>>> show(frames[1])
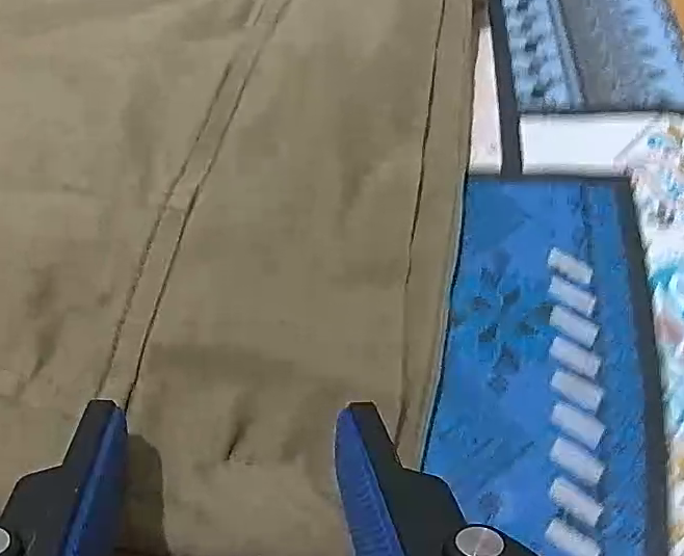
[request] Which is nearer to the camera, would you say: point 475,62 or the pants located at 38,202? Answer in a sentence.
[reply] Between point 475,62 and the pants located at 38,202, the one that comes first in depth is the pants located at 38,202.
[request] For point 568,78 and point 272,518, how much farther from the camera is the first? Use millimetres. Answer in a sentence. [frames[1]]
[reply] Subtracting the depth of point 272,518 from that of point 568,78 gives 118 mm.
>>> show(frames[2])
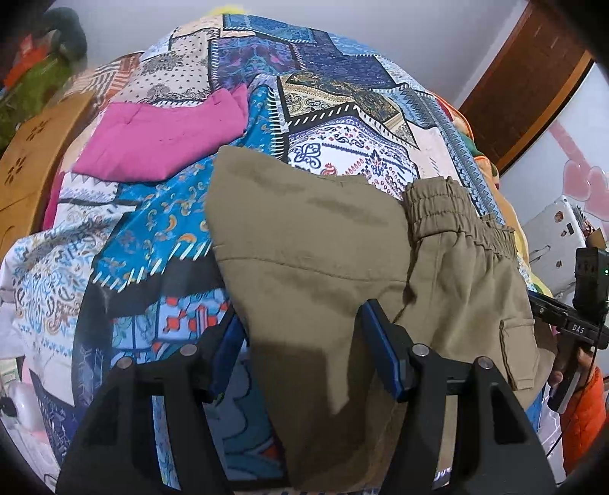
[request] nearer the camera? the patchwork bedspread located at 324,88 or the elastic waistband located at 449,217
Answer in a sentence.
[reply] Between the patchwork bedspread located at 324,88 and the elastic waistband located at 449,217, the one more in the foreground is the elastic waistband.
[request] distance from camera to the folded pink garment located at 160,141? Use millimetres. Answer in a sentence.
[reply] The distance from the camera to the folded pink garment located at 160,141 comes out to 241 mm.
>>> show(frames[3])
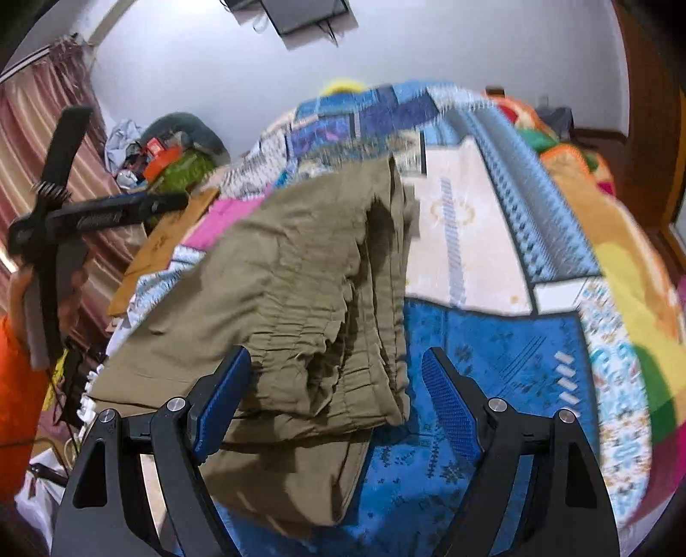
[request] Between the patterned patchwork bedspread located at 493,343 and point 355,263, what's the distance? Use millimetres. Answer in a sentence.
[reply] The segment joining the patterned patchwork bedspread located at 493,343 and point 355,263 has a length of 110 mm.
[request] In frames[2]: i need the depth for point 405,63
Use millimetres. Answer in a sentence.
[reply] In camera coordinates, point 405,63 has a depth of 1287 mm.
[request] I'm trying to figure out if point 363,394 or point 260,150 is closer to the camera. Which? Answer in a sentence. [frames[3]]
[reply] Between point 363,394 and point 260,150, the one that comes first in depth is point 363,394.
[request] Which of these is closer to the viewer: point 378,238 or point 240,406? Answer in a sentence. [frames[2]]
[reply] Between point 378,238 and point 240,406, the lens is nearest to point 240,406.
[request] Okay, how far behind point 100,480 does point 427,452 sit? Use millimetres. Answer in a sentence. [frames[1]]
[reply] The extra depth of point 427,452 over point 100,480 is 61 mm.
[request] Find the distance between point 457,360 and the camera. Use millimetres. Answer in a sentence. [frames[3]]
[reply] In camera coordinates, point 457,360 has a depth of 149 mm.
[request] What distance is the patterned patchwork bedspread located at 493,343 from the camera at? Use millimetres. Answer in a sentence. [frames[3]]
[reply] In camera coordinates, the patterned patchwork bedspread located at 493,343 has a depth of 156 mm.
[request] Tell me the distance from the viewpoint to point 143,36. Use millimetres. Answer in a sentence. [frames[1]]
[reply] The distance from the camera to point 143,36 comes out to 207 mm.
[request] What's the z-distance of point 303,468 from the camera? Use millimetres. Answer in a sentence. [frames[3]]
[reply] Looking through the camera, point 303,468 is about 105 mm away.
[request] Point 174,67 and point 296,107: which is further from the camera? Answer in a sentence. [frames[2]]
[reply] When point 174,67 and point 296,107 are compared by camera distance, the farther is point 174,67.
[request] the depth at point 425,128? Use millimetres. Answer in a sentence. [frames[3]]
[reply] Point 425,128 sits 415 mm from the camera.
